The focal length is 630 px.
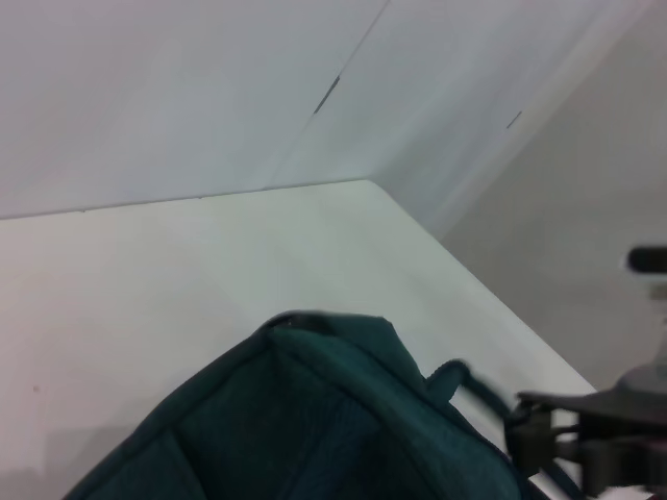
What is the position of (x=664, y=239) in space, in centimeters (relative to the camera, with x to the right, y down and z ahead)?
(77.6, -3.2, 147.4)

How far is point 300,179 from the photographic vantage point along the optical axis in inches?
28.12

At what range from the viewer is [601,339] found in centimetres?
157.2

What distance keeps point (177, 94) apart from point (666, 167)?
1331 mm

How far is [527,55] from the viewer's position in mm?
981

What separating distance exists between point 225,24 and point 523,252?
132.8cm

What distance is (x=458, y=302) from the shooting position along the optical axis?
2.488ft

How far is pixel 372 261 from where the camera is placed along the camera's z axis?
70.3 centimetres

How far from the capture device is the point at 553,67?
45.83 inches

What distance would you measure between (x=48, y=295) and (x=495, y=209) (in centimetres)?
138.8

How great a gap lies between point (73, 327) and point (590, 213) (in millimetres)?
1401

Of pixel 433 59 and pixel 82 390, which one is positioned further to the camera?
pixel 433 59

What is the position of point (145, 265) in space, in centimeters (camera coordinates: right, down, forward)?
(-13.3, 0.9, 46.7)

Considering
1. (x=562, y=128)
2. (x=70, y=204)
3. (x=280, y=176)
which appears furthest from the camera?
(x=562, y=128)

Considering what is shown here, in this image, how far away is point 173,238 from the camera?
513mm

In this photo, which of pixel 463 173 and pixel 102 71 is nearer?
pixel 102 71

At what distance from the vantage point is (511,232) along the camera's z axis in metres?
1.626
